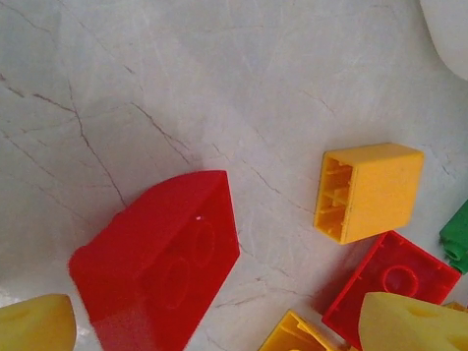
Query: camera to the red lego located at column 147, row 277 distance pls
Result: 8.1 centimeters
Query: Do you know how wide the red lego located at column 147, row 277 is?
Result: 3.4 centimeters
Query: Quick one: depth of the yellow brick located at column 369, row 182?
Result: 13.5 centimeters
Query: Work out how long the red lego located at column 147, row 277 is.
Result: 5.3 centimeters
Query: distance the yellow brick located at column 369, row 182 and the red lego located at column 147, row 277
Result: 8.9 centimeters
